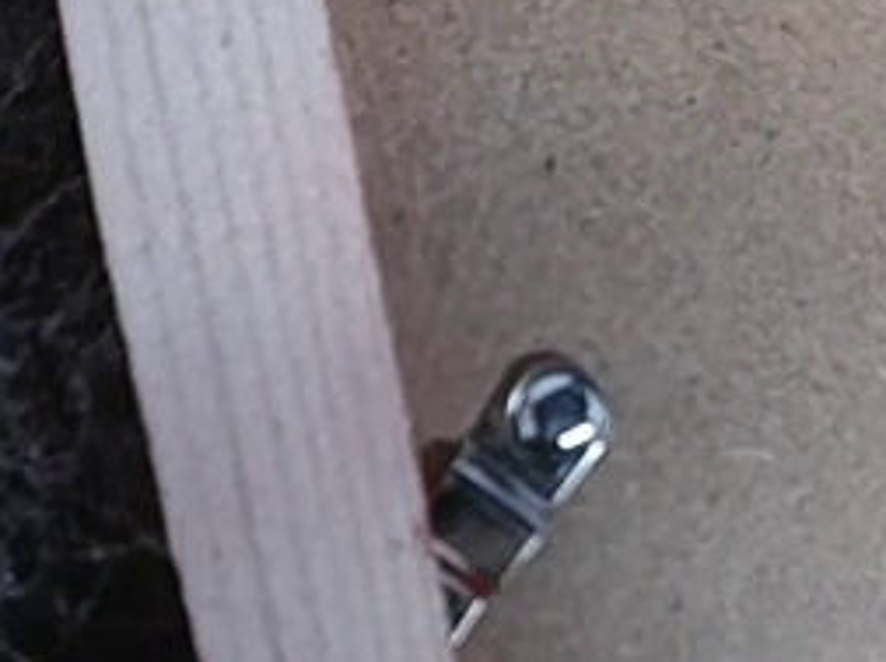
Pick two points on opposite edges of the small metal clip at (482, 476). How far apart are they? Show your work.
Real span: about 1.0 cm
Opposite edges: (439, 441), (548, 530)
Apparent span = sqrt((548 - 439)^2 + (530 - 441)^2) = 141 px
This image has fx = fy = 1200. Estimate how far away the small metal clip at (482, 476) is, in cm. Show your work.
Distance from the camera = focal length * real span / apparent span = 1200 * 1.0 / 141 = 8.5 cm
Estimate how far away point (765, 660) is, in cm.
9.1
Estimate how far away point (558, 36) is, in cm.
8.2
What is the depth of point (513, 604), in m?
0.087
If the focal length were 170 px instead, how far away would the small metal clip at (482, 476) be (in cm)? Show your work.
Distance from the camera = focal length * real span / apparent span = 170 * 1.0 / 141 = 1.2 cm
